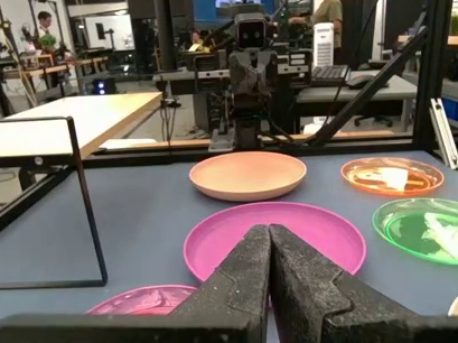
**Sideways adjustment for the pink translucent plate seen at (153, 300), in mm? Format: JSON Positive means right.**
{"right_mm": -90}

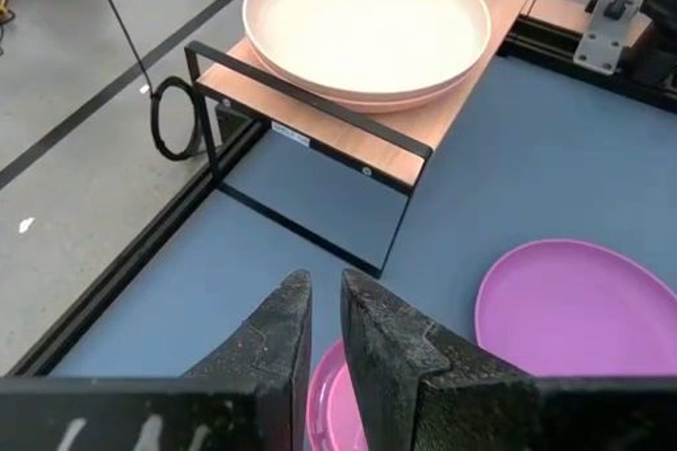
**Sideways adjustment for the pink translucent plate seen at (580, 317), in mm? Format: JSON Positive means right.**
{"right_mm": 251}

